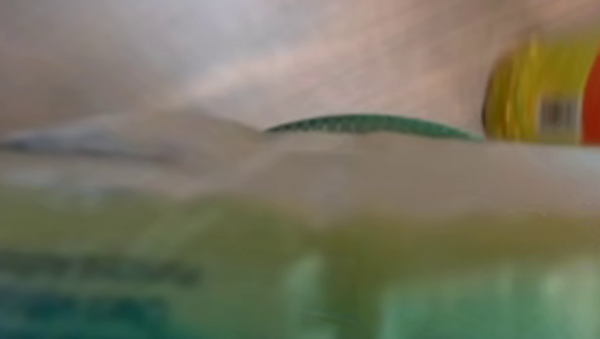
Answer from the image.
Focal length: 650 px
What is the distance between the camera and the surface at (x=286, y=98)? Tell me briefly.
The surface at (x=286, y=98) sits about 29.7 cm away.
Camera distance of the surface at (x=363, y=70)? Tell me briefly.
Its depth is about 30.3 cm.
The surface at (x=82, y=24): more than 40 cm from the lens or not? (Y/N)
N
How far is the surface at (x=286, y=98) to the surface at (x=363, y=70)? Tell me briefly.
About 3.9 cm apart.
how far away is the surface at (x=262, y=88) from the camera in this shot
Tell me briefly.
Somewhere near 29.4 cm.
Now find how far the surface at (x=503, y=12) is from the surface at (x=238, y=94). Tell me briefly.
Approximately 13.9 cm.
